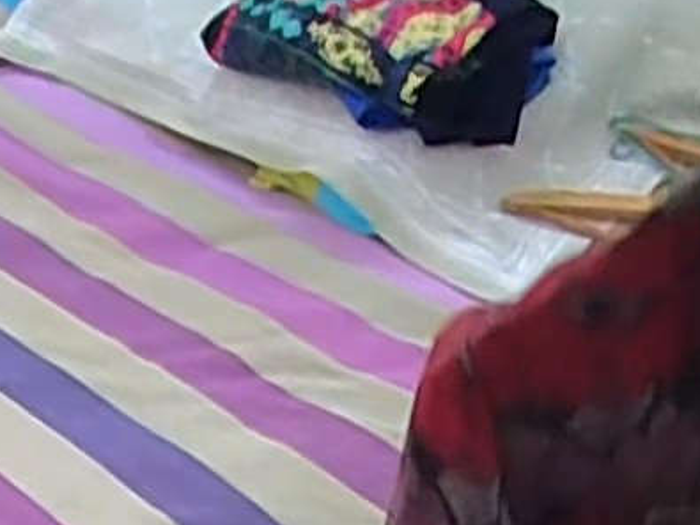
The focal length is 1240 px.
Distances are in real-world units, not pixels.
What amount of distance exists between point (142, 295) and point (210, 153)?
8.20 inches

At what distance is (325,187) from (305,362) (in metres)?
0.19

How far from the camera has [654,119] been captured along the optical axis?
114.2cm

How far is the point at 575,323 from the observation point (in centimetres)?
30.3

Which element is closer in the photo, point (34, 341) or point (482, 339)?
point (482, 339)

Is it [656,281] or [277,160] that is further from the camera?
[277,160]

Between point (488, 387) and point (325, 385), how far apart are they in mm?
577

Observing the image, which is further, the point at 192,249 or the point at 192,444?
the point at 192,249

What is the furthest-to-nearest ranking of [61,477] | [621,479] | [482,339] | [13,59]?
[13,59] > [61,477] > [621,479] > [482,339]

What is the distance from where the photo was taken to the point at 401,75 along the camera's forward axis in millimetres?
982

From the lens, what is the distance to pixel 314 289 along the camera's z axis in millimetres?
969

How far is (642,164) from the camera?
1092 mm

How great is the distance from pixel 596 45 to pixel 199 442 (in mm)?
567

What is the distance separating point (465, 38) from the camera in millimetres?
999

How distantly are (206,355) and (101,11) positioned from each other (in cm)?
57.1

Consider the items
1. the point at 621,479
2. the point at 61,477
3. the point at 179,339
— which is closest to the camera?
the point at 621,479

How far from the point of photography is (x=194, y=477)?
80.8 cm

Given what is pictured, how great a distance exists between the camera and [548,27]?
1.09m

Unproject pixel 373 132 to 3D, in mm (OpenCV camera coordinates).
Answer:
(19, -106, 1009)

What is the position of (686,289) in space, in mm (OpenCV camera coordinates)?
(82, 7, 303)

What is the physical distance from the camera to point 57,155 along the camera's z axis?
4.037ft

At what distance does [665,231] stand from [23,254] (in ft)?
2.83

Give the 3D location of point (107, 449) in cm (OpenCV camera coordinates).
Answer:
(-16.3, 12.5, 84.3)
